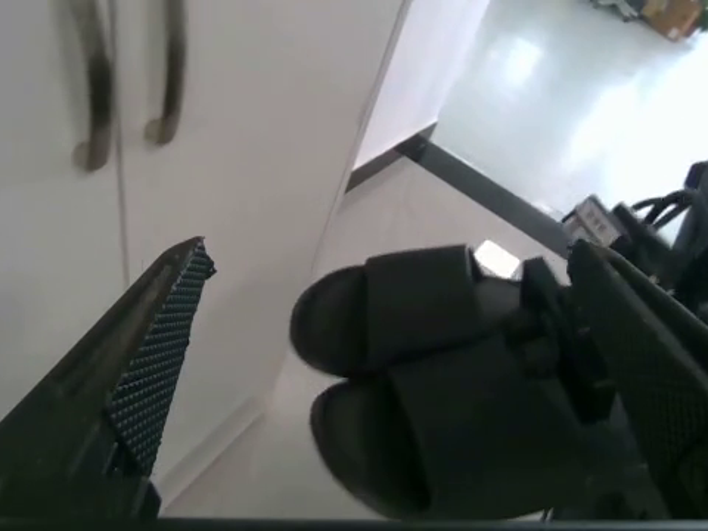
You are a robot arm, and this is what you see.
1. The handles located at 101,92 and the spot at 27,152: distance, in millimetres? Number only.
48
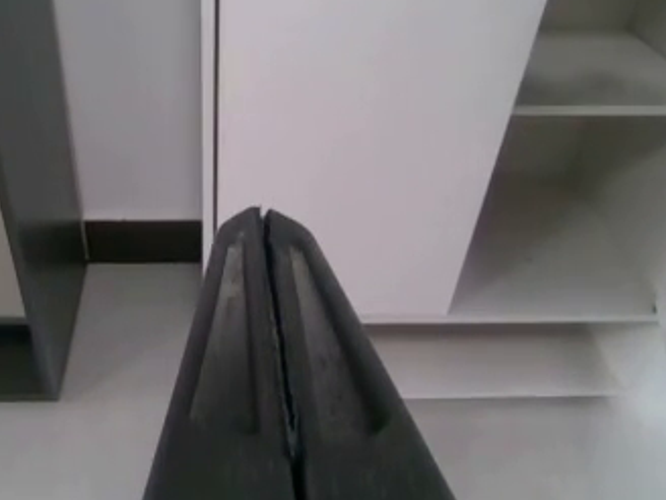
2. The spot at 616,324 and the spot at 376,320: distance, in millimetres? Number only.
335
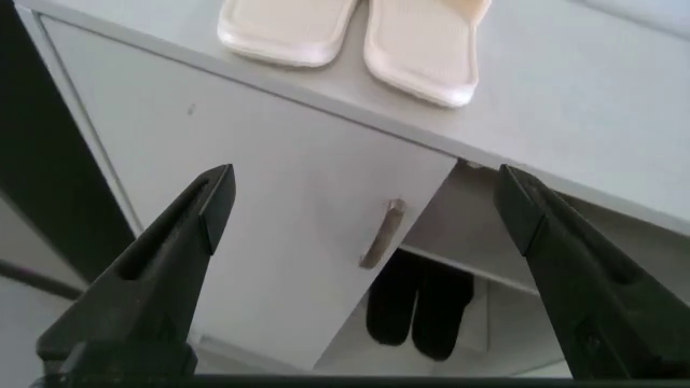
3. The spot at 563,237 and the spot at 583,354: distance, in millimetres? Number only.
29
